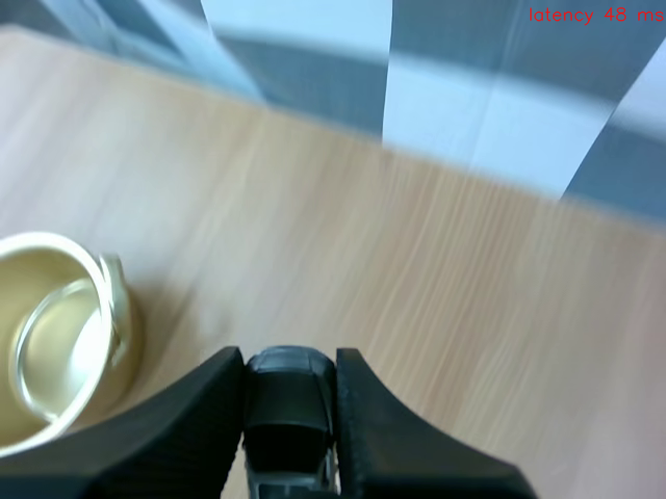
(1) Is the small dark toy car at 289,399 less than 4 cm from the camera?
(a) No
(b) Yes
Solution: (a)
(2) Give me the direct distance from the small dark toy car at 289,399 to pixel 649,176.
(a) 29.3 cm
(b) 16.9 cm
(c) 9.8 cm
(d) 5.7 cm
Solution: (a)
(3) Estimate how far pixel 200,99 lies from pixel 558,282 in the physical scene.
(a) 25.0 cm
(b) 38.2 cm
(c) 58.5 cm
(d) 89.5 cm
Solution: (b)
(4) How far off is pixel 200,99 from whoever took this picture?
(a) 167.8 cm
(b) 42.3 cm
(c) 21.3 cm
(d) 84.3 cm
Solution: (b)
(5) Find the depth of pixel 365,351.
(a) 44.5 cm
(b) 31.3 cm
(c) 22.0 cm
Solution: (b)
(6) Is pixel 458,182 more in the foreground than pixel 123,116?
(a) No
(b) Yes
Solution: (b)
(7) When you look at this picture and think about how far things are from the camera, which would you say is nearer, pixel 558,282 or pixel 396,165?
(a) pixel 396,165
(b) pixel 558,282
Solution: (b)
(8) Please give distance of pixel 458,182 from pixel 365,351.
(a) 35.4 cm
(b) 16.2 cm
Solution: (b)
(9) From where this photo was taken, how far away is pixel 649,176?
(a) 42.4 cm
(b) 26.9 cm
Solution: (b)
